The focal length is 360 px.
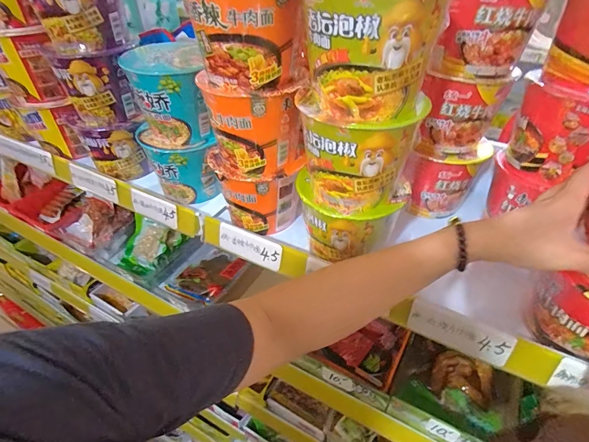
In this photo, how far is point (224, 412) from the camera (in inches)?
43.66

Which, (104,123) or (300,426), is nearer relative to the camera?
(104,123)

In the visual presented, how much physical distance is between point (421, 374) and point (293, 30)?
0.599 meters

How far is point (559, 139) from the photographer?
0.396 metres

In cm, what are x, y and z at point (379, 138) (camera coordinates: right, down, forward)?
(7.8, -7.5, 32.8)

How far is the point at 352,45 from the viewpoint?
0.286 m

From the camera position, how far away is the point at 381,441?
73.9 cm

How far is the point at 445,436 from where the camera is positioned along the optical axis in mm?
543

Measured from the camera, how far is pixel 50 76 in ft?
1.837

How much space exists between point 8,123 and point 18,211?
347 millimetres

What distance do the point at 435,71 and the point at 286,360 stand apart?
382 millimetres

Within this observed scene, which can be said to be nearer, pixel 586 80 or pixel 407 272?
pixel 407 272

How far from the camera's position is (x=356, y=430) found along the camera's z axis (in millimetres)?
763

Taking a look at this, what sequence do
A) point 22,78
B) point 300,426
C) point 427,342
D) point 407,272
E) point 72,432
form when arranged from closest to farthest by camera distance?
point 72,432, point 407,272, point 22,78, point 427,342, point 300,426

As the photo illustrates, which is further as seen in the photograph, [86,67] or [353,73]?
[86,67]

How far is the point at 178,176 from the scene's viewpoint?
1.731ft

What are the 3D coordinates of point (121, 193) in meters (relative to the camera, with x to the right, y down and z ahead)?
(-0.278, -0.044, 0.577)

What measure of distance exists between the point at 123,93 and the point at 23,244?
0.928 meters

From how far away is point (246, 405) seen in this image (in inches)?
34.38

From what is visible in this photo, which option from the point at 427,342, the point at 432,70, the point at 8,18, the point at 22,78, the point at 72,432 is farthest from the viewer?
the point at 427,342

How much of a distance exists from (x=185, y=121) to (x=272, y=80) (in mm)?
158

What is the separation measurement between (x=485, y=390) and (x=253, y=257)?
473 millimetres

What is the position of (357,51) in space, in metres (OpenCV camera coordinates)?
(0.050, -0.136, 0.287)
